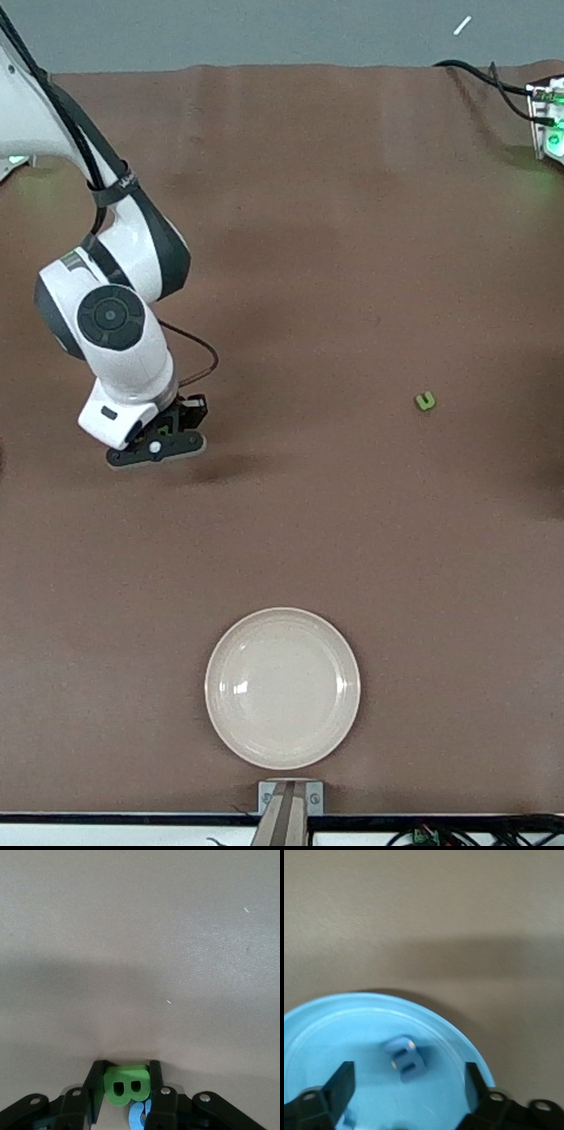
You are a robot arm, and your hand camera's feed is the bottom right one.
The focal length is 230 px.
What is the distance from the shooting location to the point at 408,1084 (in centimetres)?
19.2

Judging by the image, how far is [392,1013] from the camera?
176mm

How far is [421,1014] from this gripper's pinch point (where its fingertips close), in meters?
0.047

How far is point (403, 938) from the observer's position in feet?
0.563

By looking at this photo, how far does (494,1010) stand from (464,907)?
3.25 inches

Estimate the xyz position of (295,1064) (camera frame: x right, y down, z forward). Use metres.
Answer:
(-0.108, 0.063, 0.188)

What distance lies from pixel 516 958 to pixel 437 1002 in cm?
6.9

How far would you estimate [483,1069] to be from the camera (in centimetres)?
16.2

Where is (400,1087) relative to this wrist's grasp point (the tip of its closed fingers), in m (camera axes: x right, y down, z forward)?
(-0.010, 0.020, 0.030)

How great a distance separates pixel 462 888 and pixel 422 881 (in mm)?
29

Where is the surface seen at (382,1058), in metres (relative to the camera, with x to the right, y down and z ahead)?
(-0.035, 0.057, 0.188)

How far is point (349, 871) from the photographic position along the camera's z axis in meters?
0.163

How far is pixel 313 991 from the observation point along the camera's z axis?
0.181m

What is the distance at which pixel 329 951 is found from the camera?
0.573 ft

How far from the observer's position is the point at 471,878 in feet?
0.532

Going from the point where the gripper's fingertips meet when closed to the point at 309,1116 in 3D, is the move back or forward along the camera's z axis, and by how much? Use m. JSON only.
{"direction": "back", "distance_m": 0.077}

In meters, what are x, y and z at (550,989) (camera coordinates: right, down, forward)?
(0.099, 0.000, 0.176)

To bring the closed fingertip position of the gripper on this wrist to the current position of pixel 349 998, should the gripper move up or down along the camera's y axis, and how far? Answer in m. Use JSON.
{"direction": "up", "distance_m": 0.058}

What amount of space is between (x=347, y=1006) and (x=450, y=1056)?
0.299 feet

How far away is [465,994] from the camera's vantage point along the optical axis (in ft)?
0.587

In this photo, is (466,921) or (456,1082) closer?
(466,921)

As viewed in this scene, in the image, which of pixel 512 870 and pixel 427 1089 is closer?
pixel 512 870

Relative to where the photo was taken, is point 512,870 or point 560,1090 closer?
point 512,870

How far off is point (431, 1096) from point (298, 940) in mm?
168
